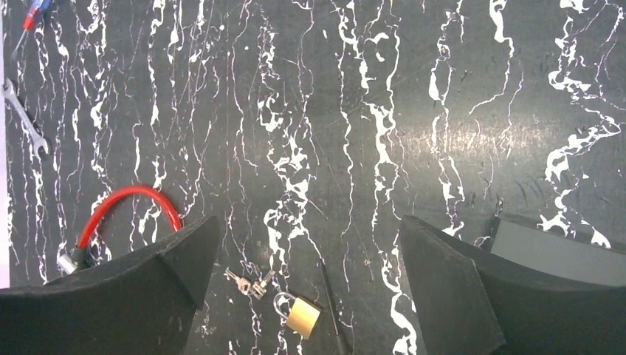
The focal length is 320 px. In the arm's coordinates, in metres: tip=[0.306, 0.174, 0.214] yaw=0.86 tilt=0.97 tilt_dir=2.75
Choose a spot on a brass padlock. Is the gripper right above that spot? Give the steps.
Brass padlock: pixel (303, 316)
Going straight down, the gripper lands at: (383, 201)
Offset right in the image ≈ -0.087 m
Offset up in the image ≈ -0.128 m
Image right, in the arm's axes = (cos(yaw), sin(yaw)) = (cos(0.86), sin(0.86)) = (0.652, 0.758)
Image up, in the arm's axes = (-sin(yaw), cos(yaw)) = (-0.758, 0.652)
Move = offset right × image right + offset up × image up = -0.087 × (0.652, 0.758) + (-0.128) × (-0.758, 0.652) = (0.040, -0.149) m
Goal = tip + move = (0.306, 0.174) + (0.040, -0.149) = (0.346, 0.025) m
Length of the move = √(0.040² + (-0.149)²) = 0.154 m
Lined up (within 0.02 m)? 0.154 ≥ 0.02, so no
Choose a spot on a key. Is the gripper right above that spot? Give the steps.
Key: pixel (242, 281)
Going straight down, the gripper lands at: (383, 201)
Offset right in the image ≈ -0.171 m
Offset up in the image ≈ -0.100 m
Image right, in the arm's axes = (cos(yaw), sin(yaw)) = (cos(0.86), sin(0.86)) = (0.652, 0.758)
Image up, in the arm's axes = (-sin(yaw), cos(yaw)) = (-0.758, 0.652)
Move = offset right × image right + offset up × image up = -0.171 × (0.652, 0.758) + (-0.100) × (-0.758, 0.652) = (-0.036, -0.195) m
Goal = tip + move = (0.306, 0.174) + (-0.036, -0.195) = (0.270, -0.021) m
Length of the move = √((-0.036)² + (-0.195)²) = 0.198 m
Lined up (within 0.02 m)? 0.198 ≥ 0.02, so no
